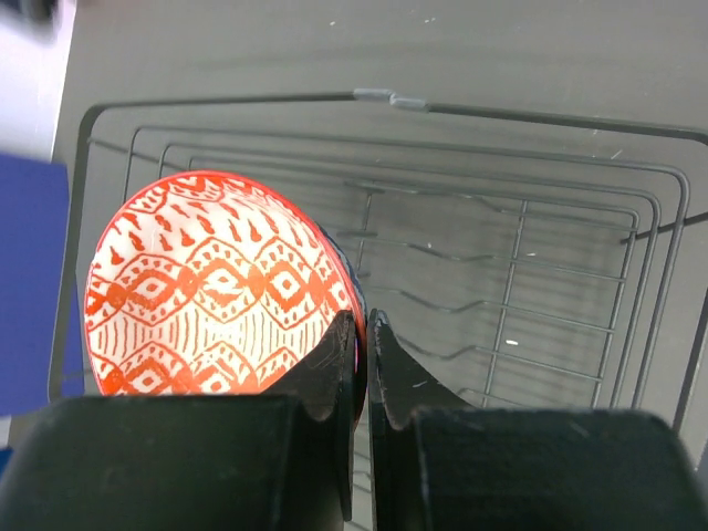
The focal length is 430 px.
which one closer to camera, the spot at (628, 52) or the spot at (81, 19)? Pretty sure it's the spot at (628, 52).
which one closer to camera, the spot at (644, 457) or the spot at (508, 60)? Pretty sure it's the spot at (644, 457).
which one closer to camera, the spot at (621, 122) or the spot at (178, 330)? Pretty sure it's the spot at (178, 330).
From where this photo was taken, how far away is the spot at (664, 435) in centimetres? It's roughly 3.2 centimeters from the lens.
